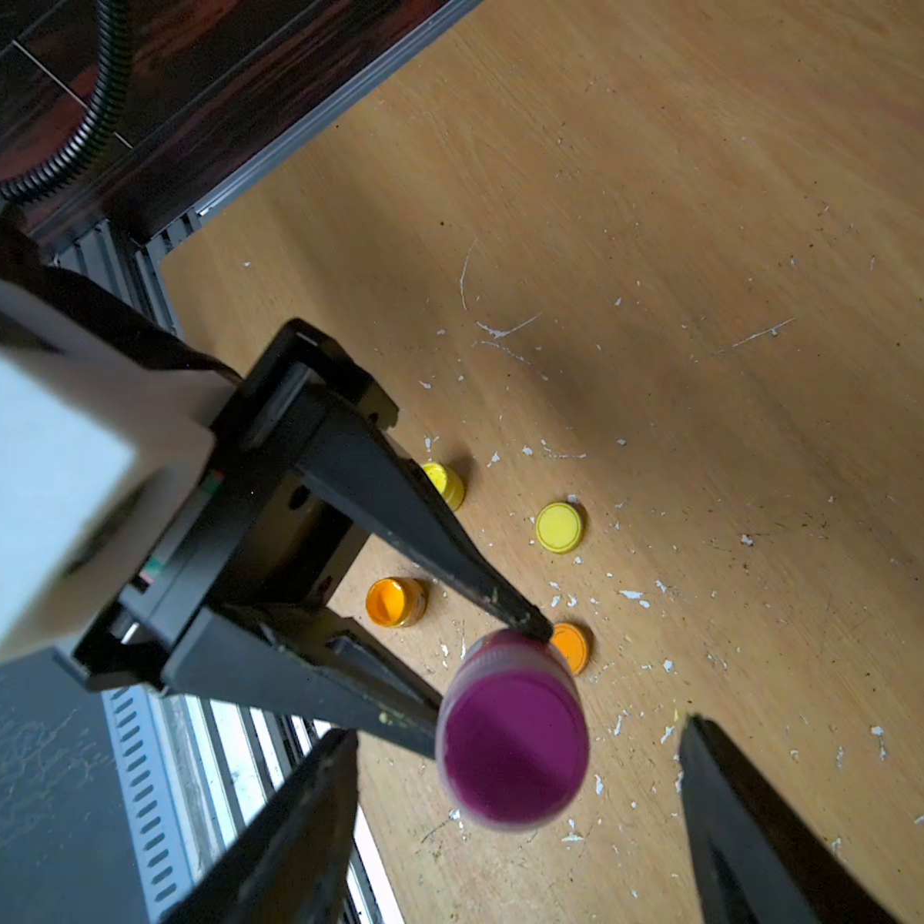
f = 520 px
State whether the fingertips appear to the right or left of the yellow cap @ (561,527) in the image. Left.
where is the yellow cap @ (561,527) relative to the paint jar @ (510,723) in camera left/right, up/down, forward/back terms? 3.8 cm right; 0.7 cm up; 25.0 cm forward.
